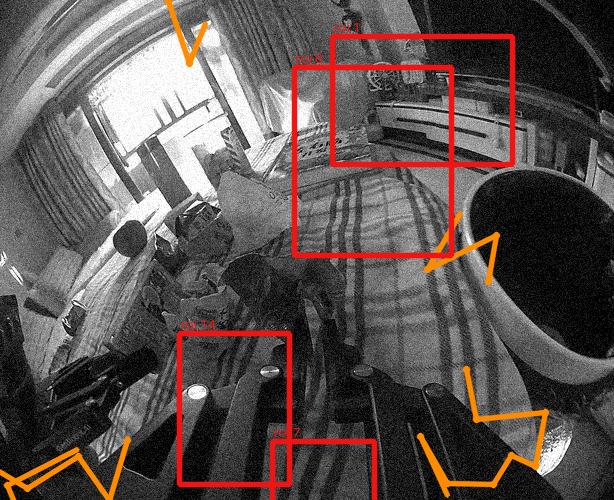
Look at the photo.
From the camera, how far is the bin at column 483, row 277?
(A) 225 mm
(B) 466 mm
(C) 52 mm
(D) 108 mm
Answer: (D) 108 mm
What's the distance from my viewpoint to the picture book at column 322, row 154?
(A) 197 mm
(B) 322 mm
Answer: (B) 322 mm
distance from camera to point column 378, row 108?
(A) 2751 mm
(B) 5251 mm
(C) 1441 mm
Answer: (C) 1441 mm
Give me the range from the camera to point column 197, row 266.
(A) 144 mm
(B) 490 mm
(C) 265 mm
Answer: (C) 265 mm
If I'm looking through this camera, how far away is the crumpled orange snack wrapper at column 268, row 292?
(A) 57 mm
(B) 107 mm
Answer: (B) 107 mm
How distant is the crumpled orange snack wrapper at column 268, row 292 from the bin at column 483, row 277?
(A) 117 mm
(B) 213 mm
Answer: (A) 117 mm
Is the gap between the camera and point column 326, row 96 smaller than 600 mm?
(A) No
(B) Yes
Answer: (A) No
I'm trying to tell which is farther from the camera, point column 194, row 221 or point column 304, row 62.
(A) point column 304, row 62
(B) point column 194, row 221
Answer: (A) point column 304, row 62
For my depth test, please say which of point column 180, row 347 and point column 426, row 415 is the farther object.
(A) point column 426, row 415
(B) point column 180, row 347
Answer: (B) point column 180, row 347
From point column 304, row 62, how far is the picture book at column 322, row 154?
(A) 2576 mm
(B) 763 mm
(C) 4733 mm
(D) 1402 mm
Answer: (A) 2576 mm
